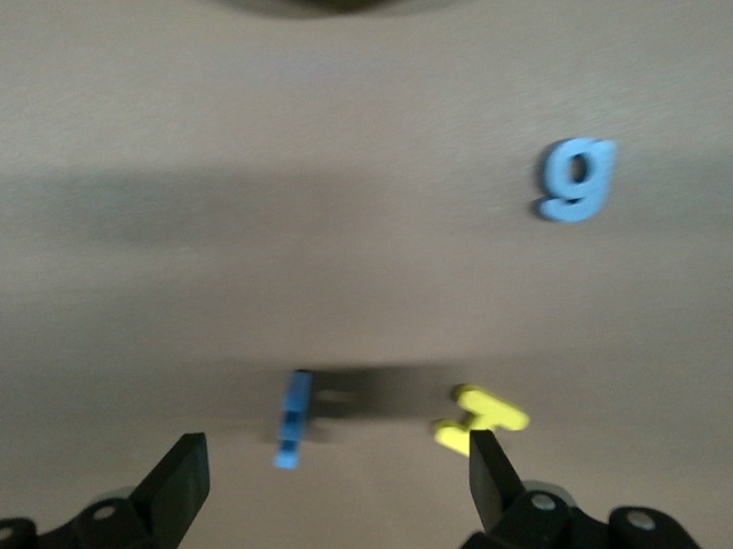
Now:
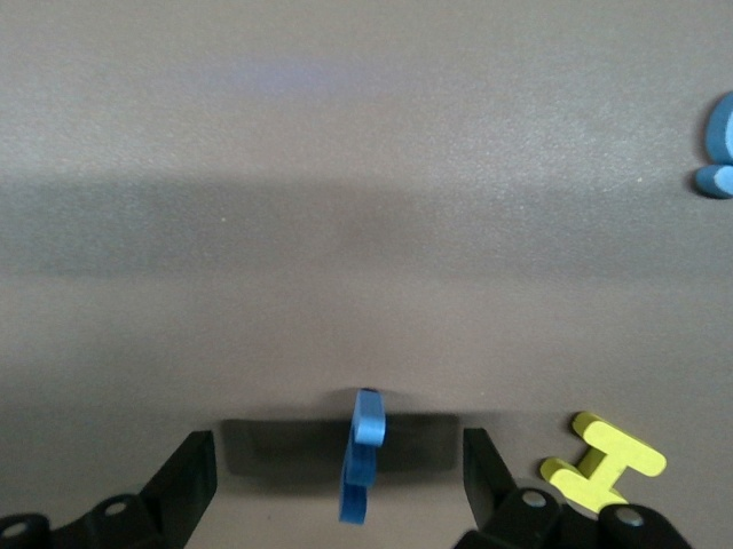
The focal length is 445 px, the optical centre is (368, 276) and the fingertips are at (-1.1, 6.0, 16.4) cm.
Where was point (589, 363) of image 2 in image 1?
[468, 344]
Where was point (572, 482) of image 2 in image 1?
[456, 435]
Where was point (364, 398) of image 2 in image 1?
[296, 377]
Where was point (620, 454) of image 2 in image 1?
[494, 414]
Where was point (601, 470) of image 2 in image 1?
[480, 426]
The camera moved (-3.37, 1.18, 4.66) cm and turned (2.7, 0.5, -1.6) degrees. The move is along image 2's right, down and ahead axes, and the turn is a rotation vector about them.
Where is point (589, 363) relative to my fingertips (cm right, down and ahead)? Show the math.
Match in image 1: (468, 344)
Lens distortion: small
With the camera's turn undone = (468, 344) rotated by (-2.7, -0.5, 1.6) degrees = (463, 368)
Shift in x = 463 - 589 = -126 px
Pixels from centre = 463 - 368 = 95 px
Depth = (focal length * move right - pixels from centre * move ahead) / shift = (445 * (-3.37) - 95 * 4.66) / (-126) = (-1499.65 - 442.7) / (-126) = -1942.35 / (-126) = 15.4 cm
Right of the camera = (x - centre x) * depth / focal length = (589 - 368) * 15.4 / 445 = 7.6 cm
Down from the camera = (y - centre y) * depth / focal length = (363 - 276) * 15.4 / 445 = 3.0 cm
From the fingertips = (right, down, depth) - fingertips = (7.6, 3.0, 15.4) - (-1.1, 6.0, 16.4) = (8.7, -3.0, -1.0) cm
Between the fingers? no
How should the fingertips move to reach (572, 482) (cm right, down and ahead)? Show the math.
Match in image 1: (456, 435)
Lens distortion: small
With the camera's turn undone = (456, 435) rotated by (-2.7, -0.5, 1.6) degrees = (449, 461)
Shift in x = 449 - 572 = -123 px
Pixels from centre = 449 - 368 = 81 px
Depth = (focal length * move right - pixels from centre * move ahead) / shift = (445 * (-3.37) - 81 * 4.66) / (-123) = (-1499.65 - 377.46) / (-123) = -1877.11 / (-123) = 15.3 cm
Right of the camera = (x - centre x) * depth / focal length = (572 - 368) * 15.3 / 445 = 7.0 cm
Down from the camera = (y - centre y) * depth / focal length = (482 - 276) * 15.3 / 445 = 7.1 cm
From the fingertips = (right, down, depth) - fingertips = (7.0, 7.1, 15.3) - (-1.1, 6.0, 16.4) = (8.1, 1.1, -1.1) cm
Between the fingers? no
